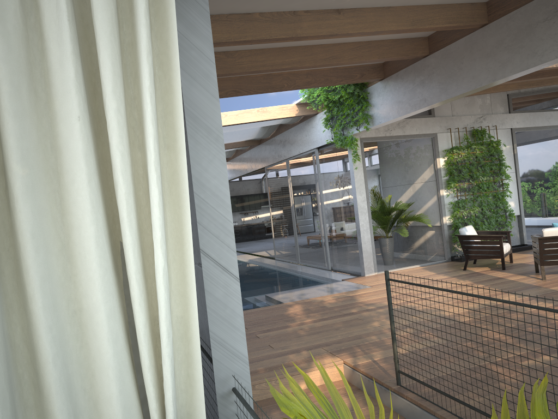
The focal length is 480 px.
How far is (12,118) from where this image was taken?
1.43 metres

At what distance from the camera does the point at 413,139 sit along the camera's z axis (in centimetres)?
978

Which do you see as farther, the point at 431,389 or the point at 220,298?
the point at 431,389

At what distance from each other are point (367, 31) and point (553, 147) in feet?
25.9

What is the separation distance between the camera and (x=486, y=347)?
449 cm

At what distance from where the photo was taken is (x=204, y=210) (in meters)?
1.81

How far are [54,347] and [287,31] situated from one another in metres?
4.19

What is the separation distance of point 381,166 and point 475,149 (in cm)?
220

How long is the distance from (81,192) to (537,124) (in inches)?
452

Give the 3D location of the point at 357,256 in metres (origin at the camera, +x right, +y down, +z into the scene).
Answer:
(1.57, 0.94, 9.65)

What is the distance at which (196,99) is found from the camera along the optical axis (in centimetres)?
181

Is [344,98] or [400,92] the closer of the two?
[400,92]

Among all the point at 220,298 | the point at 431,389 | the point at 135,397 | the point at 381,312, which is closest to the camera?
the point at 135,397

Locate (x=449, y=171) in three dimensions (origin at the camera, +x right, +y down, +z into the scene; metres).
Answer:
(3.48, -0.77, 9.87)

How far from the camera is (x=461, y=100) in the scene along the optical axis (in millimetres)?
10195

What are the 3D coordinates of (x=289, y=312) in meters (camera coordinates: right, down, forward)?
(0.14, 1.46, 6.84)

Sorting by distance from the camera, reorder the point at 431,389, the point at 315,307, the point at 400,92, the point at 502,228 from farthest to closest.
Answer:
the point at 502,228
the point at 400,92
the point at 315,307
the point at 431,389

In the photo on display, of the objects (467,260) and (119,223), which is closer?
(119,223)

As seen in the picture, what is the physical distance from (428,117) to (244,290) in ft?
16.9

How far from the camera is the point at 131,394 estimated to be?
159 centimetres

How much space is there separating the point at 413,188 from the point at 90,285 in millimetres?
8893

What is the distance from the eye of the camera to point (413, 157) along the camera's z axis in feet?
32.1

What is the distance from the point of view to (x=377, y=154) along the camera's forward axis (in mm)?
9488
